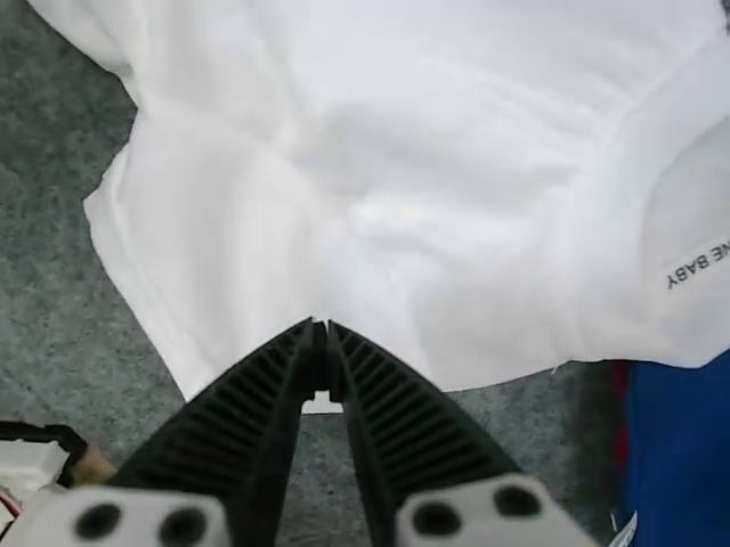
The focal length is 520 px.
Question: How far is the point at (695, 310) from me, looking through this camera? (in centimeters) Round it.
Answer: 16 centimetres.

Question: Give me the range from the camera to the point at (415, 247). (in centimeters) Round it.
Answer: 18 centimetres.

Question: If you stretched a string from the point at (534, 39) straight to the point at (208, 194), how long would it be? (in centimeters) Round it.
Answer: 11 centimetres.

Question: How far off is the point at (122, 329) from whoever took this picture? (in centimeters) Round it.
Answer: 20 centimetres.

Question: From the camera, how far is the point at (208, 194)? (in centimeters) Round it.
Answer: 17 centimetres.

Question: what is distance of the point at (534, 39) to the camera
(in centimeters) Round it.
Answer: 15 centimetres.

Question: Which one is more distant from the lens: the point at (553, 416) or the point at (664, 32)?
Answer: The point at (553, 416).

